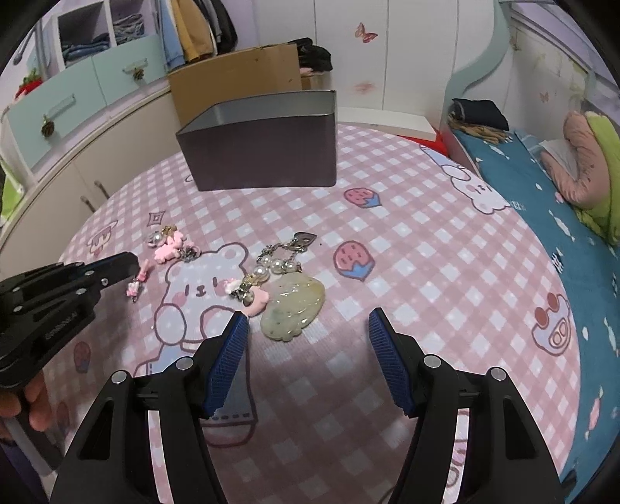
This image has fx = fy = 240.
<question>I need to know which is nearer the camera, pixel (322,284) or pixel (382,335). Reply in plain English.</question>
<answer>Pixel (382,335) sits closer.</answer>
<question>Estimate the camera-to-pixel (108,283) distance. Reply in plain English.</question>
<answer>It's about 12.7 centimetres away.</answer>
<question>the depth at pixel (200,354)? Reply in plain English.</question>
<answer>It's 8.2 centimetres away.</answer>
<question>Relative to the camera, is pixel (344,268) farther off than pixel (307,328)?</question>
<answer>Yes</answer>
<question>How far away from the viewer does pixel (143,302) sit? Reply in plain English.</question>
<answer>Pixel (143,302) sits about 14.8 centimetres away.</answer>
